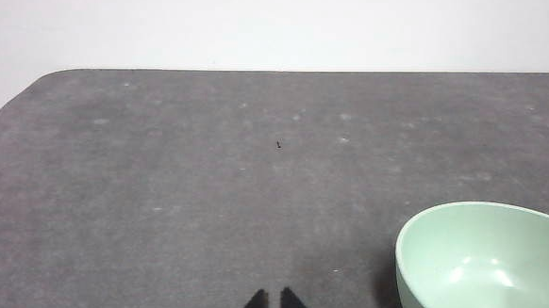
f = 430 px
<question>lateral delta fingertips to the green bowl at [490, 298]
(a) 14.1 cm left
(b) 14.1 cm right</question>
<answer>b</answer>
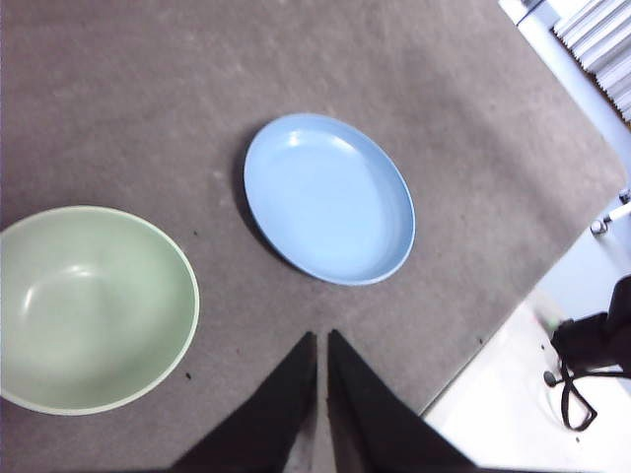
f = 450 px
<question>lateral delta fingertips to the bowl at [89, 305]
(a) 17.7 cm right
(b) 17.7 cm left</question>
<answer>b</answer>
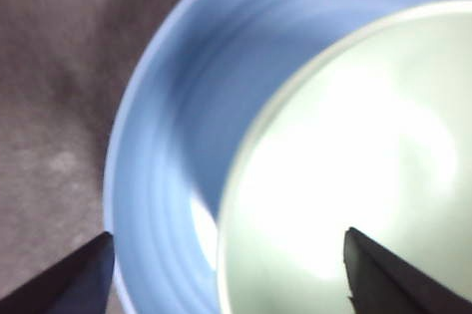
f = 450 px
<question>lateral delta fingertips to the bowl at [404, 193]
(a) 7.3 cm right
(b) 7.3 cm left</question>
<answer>a</answer>
